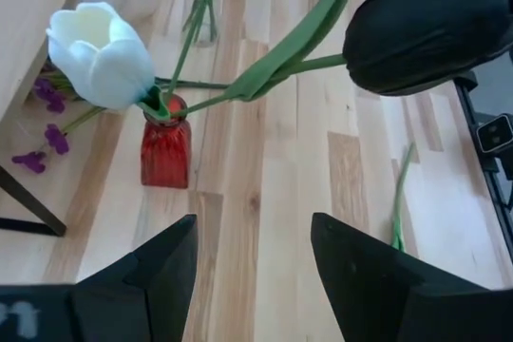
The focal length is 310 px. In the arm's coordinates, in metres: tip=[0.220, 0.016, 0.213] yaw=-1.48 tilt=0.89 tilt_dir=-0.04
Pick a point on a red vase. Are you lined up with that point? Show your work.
Red vase: at (167, 134)
Where the gripper would land if lowered vertically: (204, 308)
Offset right in the image ≈ -0.048 m
Offset up in the image ≈ 0.136 m
Image right, in the arm's axes = (cos(yaw), sin(yaw)) = (cos(-1.48), sin(-1.48)) = (0.091, -0.996)
Image up, in the arm's axes = (-sin(yaw), cos(yaw)) = (0.996, 0.091)
Move = offset right · image right + offset up · image up = -0.048 · (0.091, -0.996) + 0.136 · (0.996, 0.091) = (0.131, 0.060) m
Goal = tip + move = (0.220, 0.016) + (0.131, 0.060) = (0.351, 0.076) m
Length of the move = √(0.131² + 0.060²) = 0.144 m
Lined up (within 0.02 m)? 0.144 ≥ 0.02, so no
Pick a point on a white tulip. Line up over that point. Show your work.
White tulip: at (98, 52)
Where the gripper would land if lowered vertically: (204, 308)
Offset right in the image ≈ -0.062 m
Offset up in the image ≈ 0.055 m
Image right, in the arm's axes = (cos(yaw), sin(yaw)) = (cos(-1.48), sin(-1.48)) = (0.091, -0.996)
Image up, in the arm's axes = (-sin(yaw), cos(yaw)) = (0.996, 0.091)
Move = offset right · image right + offset up · image up = -0.062 · (0.091, -0.996) + 0.055 · (0.996, 0.091) = (0.049, 0.067) m
Goal = tip + move = (0.220, 0.016) + (0.049, 0.067) = (0.269, 0.083) m
Length of the move = √(0.049² + 0.067²) = 0.083 m
Already lined up (within 0.02 m)? 0.083 ≥ 0.02, so no
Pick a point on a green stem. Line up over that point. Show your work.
Green stem: at (197, 19)
Where the gripper would land if lowered vertically: (204, 308)
Offset right in the image ≈ -0.032 m
Offset up in the image ≈ 0.391 m
Image right, in the arm's axes = (cos(yaw), sin(yaw)) = (cos(-1.48), sin(-1.48)) = (0.091, -0.996)
Image up, in the arm's axes = (-sin(yaw), cos(yaw)) = (0.996, 0.091)
Move = offset right · image right + offset up · image up = -0.032 · (0.091, -0.996) + 0.391 · (0.996, 0.091) = (0.387, 0.067) m
Goal = tip + move = (0.220, 0.016) + (0.387, 0.067) = (0.607, 0.083) m
Length of the move = √(0.387² + 0.067²) = 0.393 m
Already lined up (within 0.02 m)? 0.393 ≥ 0.02, so no
